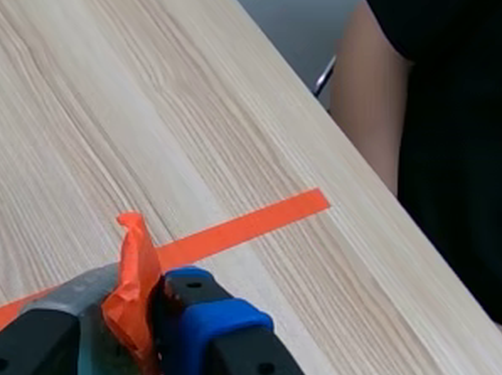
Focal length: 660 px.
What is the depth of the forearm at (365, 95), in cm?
70.6
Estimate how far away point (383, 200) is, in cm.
54.8
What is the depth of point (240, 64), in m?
0.577
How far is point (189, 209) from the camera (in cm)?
48.2
